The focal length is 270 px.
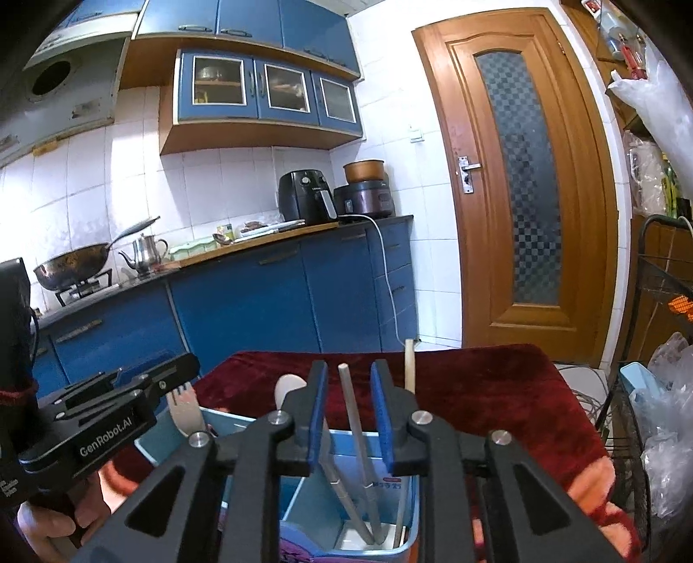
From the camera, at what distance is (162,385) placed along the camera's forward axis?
12.7 cm

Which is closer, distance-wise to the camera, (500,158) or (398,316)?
(500,158)

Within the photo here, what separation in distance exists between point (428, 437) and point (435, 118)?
1.48m

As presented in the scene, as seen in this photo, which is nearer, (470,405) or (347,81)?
(470,405)

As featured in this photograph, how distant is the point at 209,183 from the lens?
3.456 feet

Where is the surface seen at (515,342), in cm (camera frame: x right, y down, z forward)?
(85.5, 21.1, 114.5)

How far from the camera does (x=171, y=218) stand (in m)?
0.94

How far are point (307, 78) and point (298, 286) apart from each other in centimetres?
111.7

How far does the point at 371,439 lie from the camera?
134 millimetres

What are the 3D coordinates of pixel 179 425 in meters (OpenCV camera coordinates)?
(-0.128, 0.096, 0.157)

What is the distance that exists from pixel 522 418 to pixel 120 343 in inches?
31.65

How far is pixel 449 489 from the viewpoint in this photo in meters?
0.05

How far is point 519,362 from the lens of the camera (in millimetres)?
318

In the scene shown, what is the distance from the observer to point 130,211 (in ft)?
2.60

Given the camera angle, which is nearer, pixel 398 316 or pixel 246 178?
pixel 246 178

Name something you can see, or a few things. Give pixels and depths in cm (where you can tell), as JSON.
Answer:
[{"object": "spoon handle", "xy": [287, 388]}, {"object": "pale wooden stick", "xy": [409, 366], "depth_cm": 12.6}, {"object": "grey chopstick", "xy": [355, 427]}]

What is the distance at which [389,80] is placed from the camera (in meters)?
1.13

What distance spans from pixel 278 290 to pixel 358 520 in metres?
0.76
